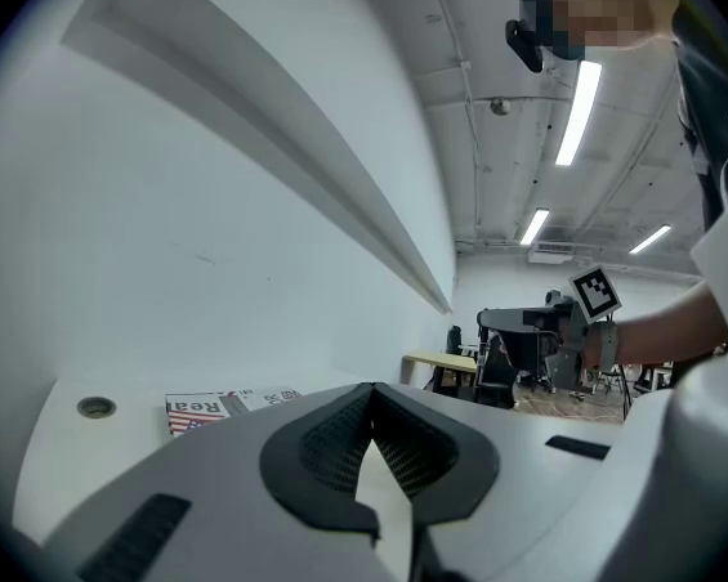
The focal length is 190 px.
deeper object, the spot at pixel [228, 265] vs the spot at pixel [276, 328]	The spot at pixel [276, 328]
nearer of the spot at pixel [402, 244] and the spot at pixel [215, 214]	The spot at pixel [215, 214]
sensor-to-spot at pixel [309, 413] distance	2.9in
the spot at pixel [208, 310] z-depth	14.8in
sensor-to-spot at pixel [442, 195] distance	91.6in
